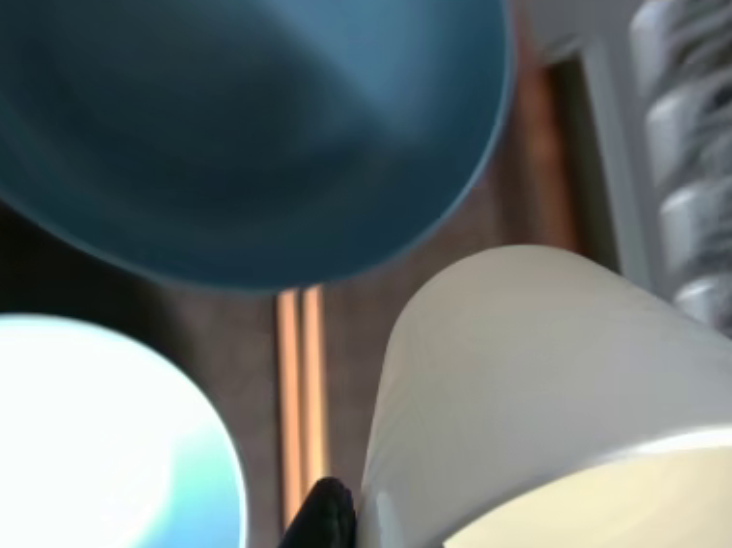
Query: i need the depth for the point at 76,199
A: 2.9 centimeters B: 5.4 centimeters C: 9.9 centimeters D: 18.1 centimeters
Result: D: 18.1 centimeters
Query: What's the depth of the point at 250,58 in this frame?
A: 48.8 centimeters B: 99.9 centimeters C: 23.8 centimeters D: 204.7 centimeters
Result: C: 23.8 centimeters
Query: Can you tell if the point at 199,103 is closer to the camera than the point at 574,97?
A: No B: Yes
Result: B: Yes
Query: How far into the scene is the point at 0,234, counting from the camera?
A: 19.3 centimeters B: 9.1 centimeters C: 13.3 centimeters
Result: A: 19.3 centimeters
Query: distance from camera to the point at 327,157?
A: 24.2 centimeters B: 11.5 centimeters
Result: A: 24.2 centimeters
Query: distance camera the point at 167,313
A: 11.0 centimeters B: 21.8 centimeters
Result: B: 21.8 centimeters
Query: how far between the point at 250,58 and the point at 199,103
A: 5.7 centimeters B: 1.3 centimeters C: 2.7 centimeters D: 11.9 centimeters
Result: C: 2.7 centimeters
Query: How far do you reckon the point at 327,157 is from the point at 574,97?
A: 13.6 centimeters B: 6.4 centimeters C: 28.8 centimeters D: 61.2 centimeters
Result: A: 13.6 centimeters
